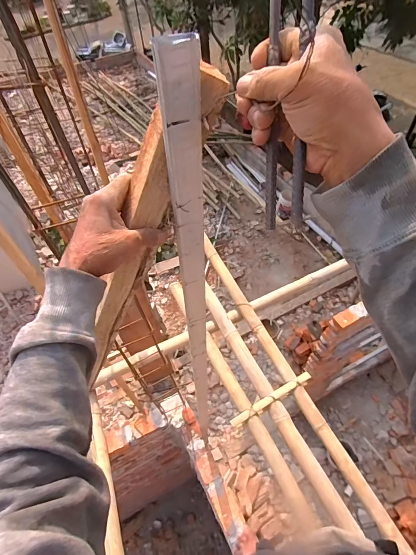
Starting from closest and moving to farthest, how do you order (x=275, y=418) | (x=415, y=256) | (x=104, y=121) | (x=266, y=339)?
(x=415, y=256), (x=104, y=121), (x=275, y=418), (x=266, y=339)

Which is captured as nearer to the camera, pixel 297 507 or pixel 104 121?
pixel 104 121

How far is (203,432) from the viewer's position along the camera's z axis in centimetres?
152.9

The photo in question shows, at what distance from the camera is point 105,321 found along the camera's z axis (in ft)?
1.720

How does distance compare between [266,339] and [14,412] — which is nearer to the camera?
[14,412]

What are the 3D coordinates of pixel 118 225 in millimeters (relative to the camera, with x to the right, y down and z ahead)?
(-107, -62, 375)

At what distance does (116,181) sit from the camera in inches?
14.51

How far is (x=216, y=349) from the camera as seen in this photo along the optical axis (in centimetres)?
155.5

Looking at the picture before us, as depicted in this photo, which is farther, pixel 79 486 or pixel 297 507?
pixel 297 507

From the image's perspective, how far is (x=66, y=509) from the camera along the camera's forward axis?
273 mm

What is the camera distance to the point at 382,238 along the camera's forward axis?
25.5 centimetres

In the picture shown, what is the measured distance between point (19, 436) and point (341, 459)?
1.356m

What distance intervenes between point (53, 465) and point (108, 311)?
9.63 inches

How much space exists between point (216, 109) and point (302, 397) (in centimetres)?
138.4

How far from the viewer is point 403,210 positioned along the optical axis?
243 millimetres

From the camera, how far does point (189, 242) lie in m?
0.424

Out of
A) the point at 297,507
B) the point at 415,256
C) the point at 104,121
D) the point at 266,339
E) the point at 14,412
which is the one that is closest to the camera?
the point at 415,256

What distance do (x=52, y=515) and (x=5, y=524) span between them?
3.9 centimetres

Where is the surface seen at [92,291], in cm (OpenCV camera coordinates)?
(-13.1, 1.5, 35.7)

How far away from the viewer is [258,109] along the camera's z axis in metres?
0.263

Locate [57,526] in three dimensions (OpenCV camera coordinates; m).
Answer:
(-0.126, 0.208, 0.262)

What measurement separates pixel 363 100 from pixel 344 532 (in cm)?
55.1

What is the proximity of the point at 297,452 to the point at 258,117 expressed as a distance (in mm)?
1383
